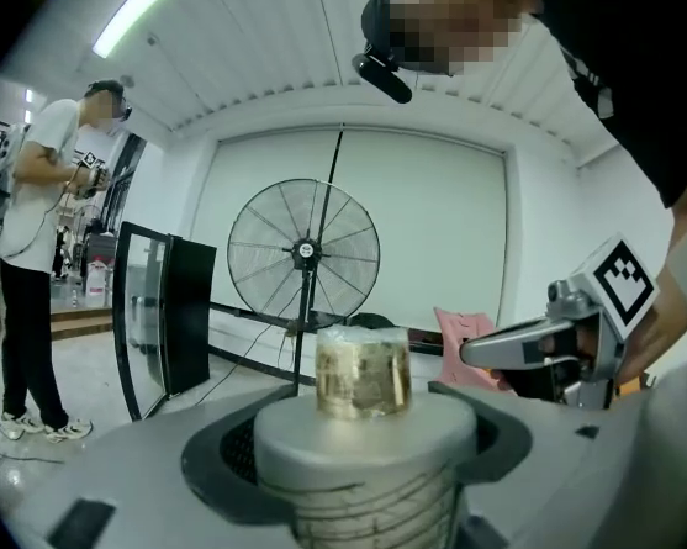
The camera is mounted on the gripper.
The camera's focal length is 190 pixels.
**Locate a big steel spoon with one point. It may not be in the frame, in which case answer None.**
None

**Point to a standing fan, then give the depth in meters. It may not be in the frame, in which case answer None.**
[304, 253], 0.95 m

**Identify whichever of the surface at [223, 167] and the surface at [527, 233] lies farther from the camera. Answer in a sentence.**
Out of the surface at [223, 167] and the surface at [527, 233], the one further from the camera is the surface at [223, 167].

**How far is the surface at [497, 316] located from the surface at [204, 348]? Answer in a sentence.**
The distance separating the surface at [497, 316] and the surface at [204, 348] is roughly 2.66 m.

